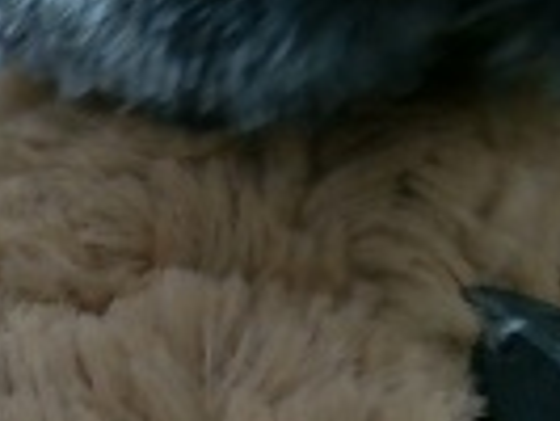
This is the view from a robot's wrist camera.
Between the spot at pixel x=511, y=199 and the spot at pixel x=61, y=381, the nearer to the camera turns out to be the spot at pixel x=61, y=381.
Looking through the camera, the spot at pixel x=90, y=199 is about 11.0 centimetres away.
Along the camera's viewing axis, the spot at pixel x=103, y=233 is 10.8 centimetres out.
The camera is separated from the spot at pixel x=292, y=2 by 11.7 centimetres.
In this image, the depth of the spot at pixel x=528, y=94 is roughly 11.6 centimetres.
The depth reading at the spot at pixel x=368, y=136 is 11.4 centimetres.
